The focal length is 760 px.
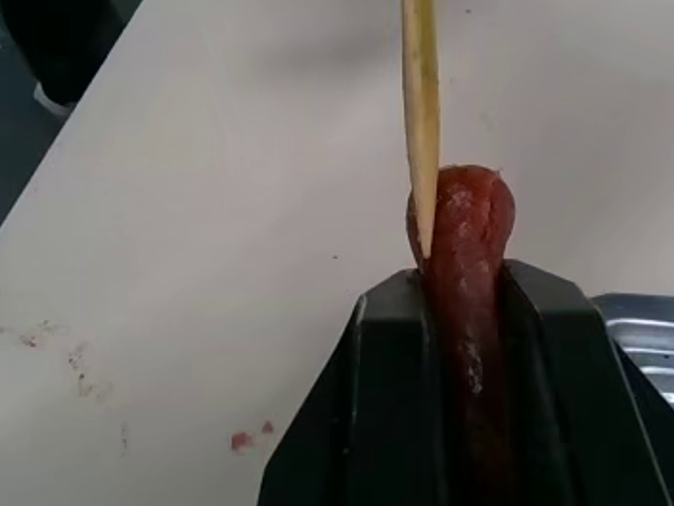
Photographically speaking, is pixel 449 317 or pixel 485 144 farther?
pixel 485 144

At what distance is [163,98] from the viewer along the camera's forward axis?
8.21 inches

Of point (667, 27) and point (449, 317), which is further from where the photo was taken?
point (667, 27)

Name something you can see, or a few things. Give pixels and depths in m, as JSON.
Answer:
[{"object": "reddish-brown sausage", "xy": [464, 240], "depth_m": 0.091}]

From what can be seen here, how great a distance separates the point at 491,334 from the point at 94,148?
5.72 inches

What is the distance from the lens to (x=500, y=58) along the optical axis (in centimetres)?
21.7

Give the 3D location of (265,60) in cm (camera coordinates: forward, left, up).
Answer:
(21.6, 2.0, 5.5)

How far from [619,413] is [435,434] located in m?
0.02

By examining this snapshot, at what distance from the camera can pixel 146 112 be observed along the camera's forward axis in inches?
8.11

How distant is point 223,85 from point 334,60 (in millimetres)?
32

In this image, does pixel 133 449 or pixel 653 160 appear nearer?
pixel 133 449

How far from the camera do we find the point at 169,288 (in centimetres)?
17.8

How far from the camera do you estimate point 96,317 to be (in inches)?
6.87

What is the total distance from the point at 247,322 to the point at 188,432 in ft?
0.09

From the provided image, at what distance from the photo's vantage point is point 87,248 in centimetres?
18.4

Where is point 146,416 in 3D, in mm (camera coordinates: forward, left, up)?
(163, 39, -34)

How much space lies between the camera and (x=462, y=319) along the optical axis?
0.274 feet

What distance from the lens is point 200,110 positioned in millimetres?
206
